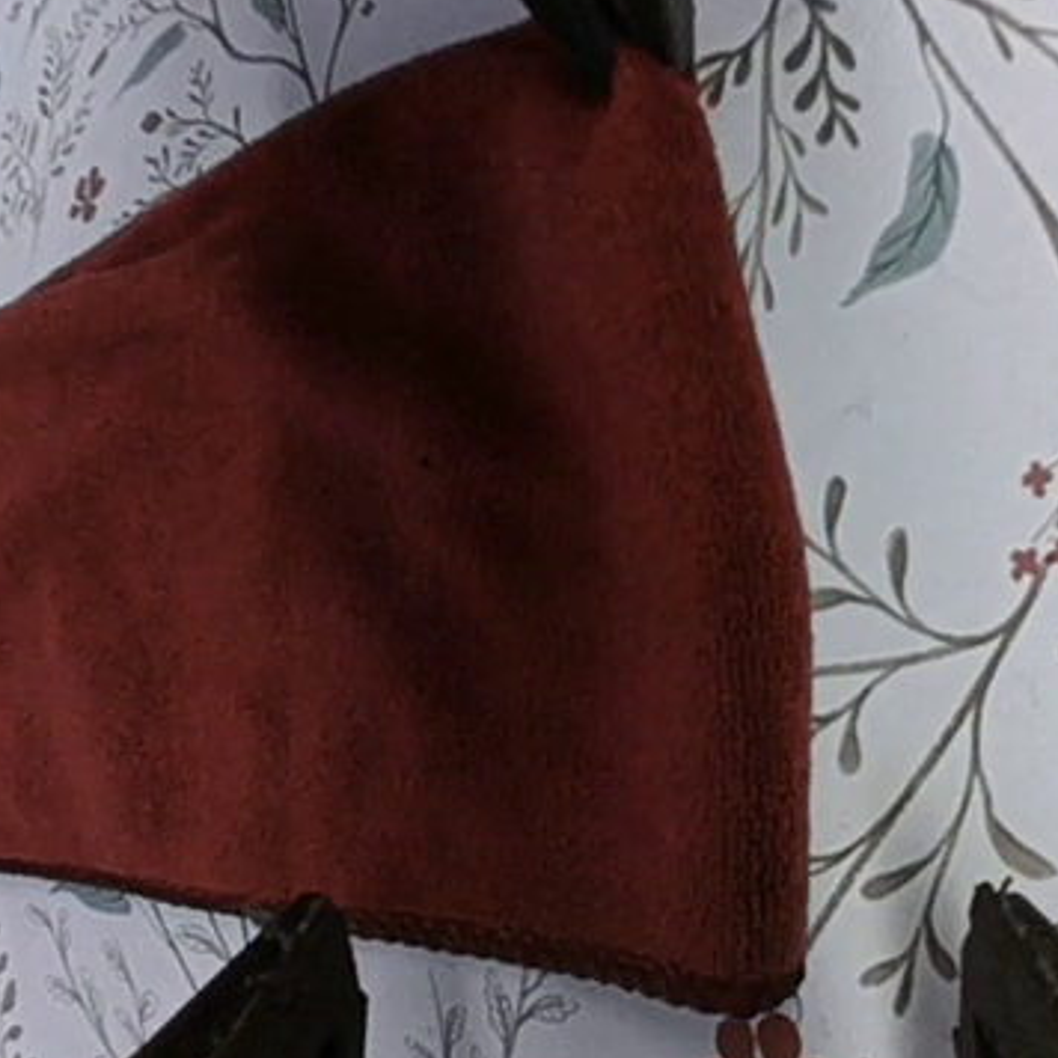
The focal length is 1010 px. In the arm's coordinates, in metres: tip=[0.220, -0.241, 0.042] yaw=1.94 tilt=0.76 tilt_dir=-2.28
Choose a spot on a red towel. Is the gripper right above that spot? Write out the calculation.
Red towel: pixel (340, 548)
Going straight down, the gripper lands at: (745, 895)
Offset right in the picture: about -0.073 m
Offset up in the picture: about 0.047 m
Picture right, in the arm's axes = (cos(yaw), sin(yaw)) = (cos(1.94), sin(1.94)) = (-0.361, 0.933)
Picture up, in the arm's axes = (-sin(yaw), cos(yaw)) = (-0.933, -0.361)
Move = offset right * picture right + offset up * picture up = -0.073 * (-0.361, 0.933) + 0.047 * (-0.933, -0.361) = (-0.017, -0.085) m
Goal = tip + move = (0.220, -0.241) + (-0.017, -0.085) = (0.203, -0.326) m
Distance to move = sqrt((-0.017)^2 + (-0.085)^2) = 0.087 m
Lined up (within 0.02 m)? 0.087 >= 0.02, so no
